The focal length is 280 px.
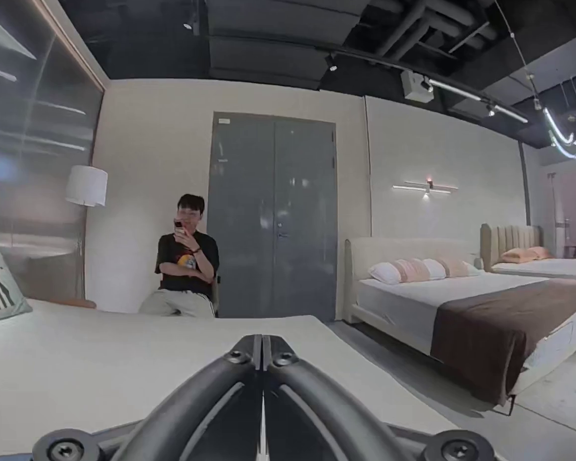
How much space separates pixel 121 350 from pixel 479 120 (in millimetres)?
5406

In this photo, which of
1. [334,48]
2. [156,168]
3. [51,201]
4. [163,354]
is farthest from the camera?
[156,168]

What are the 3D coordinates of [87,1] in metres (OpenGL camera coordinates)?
(-2.436, 2.814, -2.056)

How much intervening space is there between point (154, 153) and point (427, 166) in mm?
3443

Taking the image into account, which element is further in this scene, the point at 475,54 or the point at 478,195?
the point at 478,195

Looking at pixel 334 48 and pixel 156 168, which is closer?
pixel 334 48

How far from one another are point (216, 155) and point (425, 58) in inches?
136.66

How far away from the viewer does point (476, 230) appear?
3665mm

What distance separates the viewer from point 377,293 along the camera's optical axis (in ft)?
8.249

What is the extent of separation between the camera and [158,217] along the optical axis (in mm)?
2721

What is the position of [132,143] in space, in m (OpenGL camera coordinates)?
(-1.699, 0.949, -2.681)

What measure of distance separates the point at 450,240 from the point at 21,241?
450.4 cm

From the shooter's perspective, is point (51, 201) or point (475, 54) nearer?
point (51, 201)

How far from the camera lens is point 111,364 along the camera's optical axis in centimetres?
67.2

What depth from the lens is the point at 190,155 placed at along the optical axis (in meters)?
2.834

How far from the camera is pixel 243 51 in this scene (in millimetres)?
2459

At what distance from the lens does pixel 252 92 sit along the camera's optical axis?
9.890ft

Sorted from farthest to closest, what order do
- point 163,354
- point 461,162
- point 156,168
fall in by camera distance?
point 461,162
point 156,168
point 163,354

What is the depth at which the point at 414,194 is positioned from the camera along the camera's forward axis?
341.8 cm

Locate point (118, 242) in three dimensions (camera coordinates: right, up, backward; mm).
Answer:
(-1774, -142, -2595)

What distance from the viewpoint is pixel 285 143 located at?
10.127 ft

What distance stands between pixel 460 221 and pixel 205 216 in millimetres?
3445

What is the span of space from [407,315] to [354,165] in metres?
1.912
